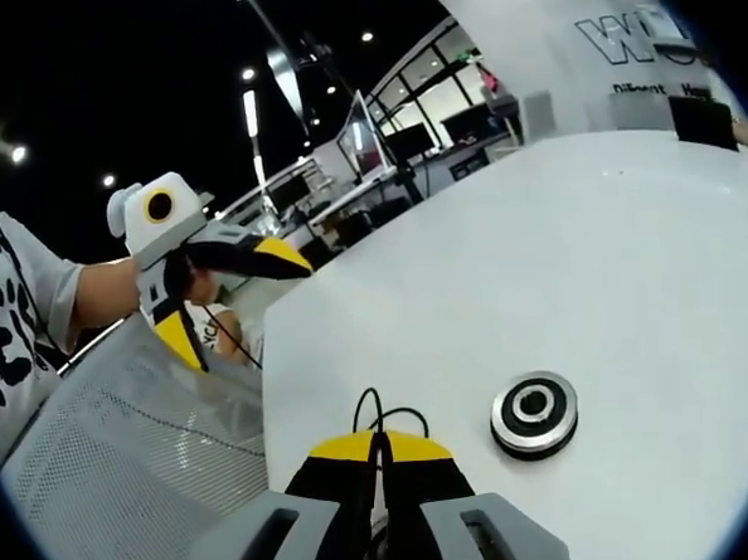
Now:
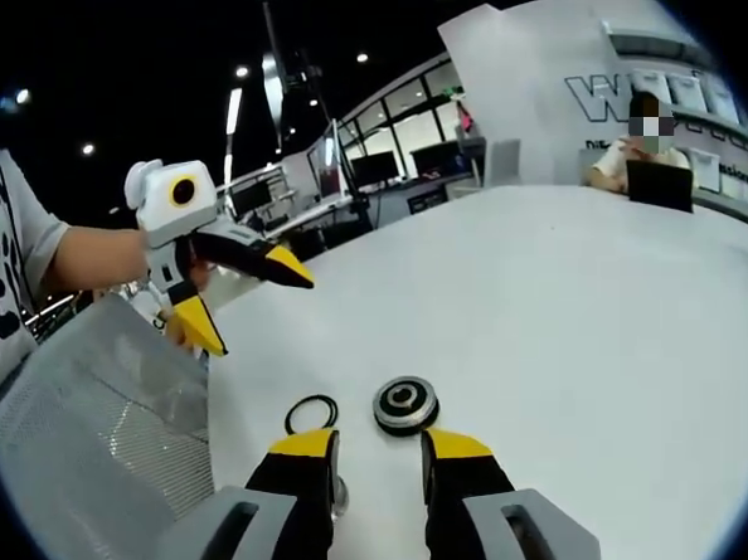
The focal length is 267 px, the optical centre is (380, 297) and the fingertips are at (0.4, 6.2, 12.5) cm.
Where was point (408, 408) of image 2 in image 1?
[543, 423]
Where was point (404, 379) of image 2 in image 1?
[532, 376]
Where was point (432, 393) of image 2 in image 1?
[572, 396]
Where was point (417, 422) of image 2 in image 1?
[554, 440]
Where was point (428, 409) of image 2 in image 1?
[569, 424]
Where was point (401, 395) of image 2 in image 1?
[531, 403]
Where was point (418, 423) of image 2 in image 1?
[555, 441]
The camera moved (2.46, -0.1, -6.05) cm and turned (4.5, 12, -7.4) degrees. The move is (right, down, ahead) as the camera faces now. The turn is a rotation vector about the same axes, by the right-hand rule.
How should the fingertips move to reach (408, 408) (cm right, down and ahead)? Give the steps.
Match in image 1: (543, 423)
Lens distortion: too large to triangulate
Depth ~ 15.5 cm
Right of the camera ~ 1.7 cm
Down from the camera ~ 6.9 cm
From the fingertips = (right, down, depth) - fingertips = (1.7, 6.9, 15.5) - (0.4, 6.2, 12.5) = (1.3, 0.7, 3.0) cm
If I closed now, would that point be between the fingertips? no
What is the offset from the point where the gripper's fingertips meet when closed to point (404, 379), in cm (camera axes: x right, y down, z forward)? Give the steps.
Match in image 1: (532, 376)
Lens distortion: too large to triangulate
Depth ~ 18.0 cm
Right of the camera ~ 1.7 cm
Down from the camera ~ 5.7 cm
From the fingertips = (right, down, depth) - fingertips = (1.7, 5.7, 18.0) - (0.4, 6.2, 12.5) = (1.3, -0.5, 5.5) cm
If I closed now, would that point be between the fingertips? no
